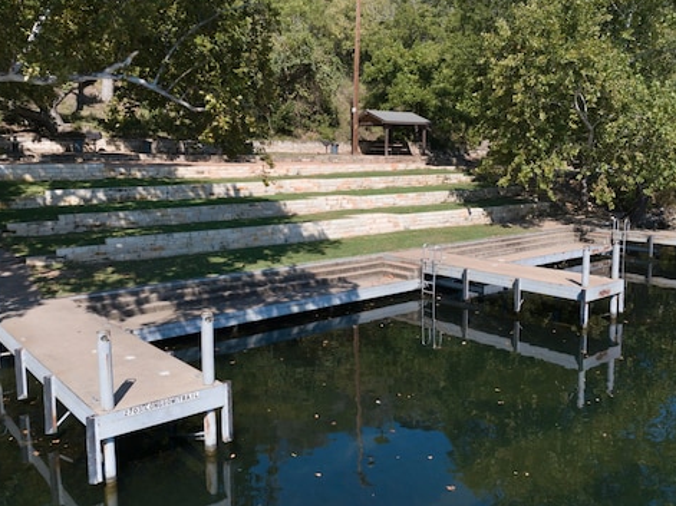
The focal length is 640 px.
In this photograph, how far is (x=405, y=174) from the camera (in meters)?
35.2

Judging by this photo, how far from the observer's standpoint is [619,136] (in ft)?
81.5

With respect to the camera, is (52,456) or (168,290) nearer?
(52,456)

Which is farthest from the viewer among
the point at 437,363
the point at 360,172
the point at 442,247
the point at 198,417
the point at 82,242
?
the point at 360,172

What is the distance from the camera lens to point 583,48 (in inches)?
932

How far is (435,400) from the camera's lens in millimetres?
12333

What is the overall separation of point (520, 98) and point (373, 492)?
19612mm

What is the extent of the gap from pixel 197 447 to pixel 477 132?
24165mm

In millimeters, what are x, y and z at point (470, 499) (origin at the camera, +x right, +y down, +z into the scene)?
(1796, 3348, 8803)

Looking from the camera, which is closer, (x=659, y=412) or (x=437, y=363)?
(x=659, y=412)

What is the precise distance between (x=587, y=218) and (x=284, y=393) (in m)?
23.6

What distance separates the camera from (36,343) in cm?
1157

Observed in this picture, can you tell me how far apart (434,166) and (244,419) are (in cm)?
3032

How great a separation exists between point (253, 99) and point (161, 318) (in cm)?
544

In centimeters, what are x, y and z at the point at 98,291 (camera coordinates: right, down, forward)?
(-552, 89, 1508)

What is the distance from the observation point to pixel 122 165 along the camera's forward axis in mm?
27096

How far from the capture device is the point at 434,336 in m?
16.3

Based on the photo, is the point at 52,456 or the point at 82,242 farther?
the point at 82,242

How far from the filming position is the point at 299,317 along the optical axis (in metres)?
17.2

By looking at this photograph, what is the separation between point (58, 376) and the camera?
32.7 feet

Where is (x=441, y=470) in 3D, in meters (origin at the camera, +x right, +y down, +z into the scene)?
(1.54, 3.23, 9.61)

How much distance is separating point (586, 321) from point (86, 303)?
40.9ft

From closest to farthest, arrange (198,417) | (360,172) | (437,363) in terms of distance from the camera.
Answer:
(198,417), (437,363), (360,172)
